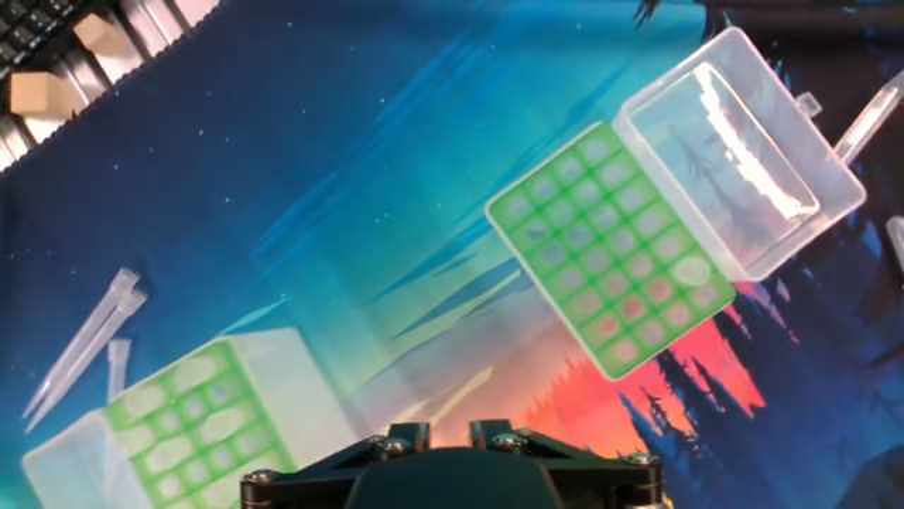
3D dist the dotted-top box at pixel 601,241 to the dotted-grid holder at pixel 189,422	26 cm
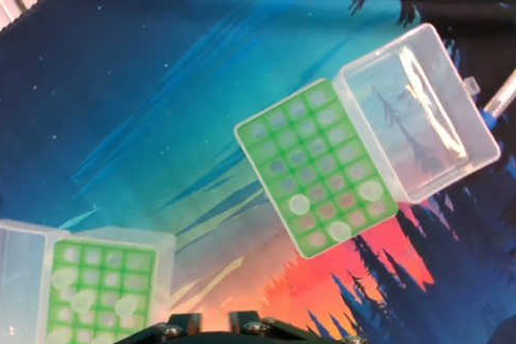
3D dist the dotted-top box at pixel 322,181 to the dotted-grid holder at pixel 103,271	19 cm
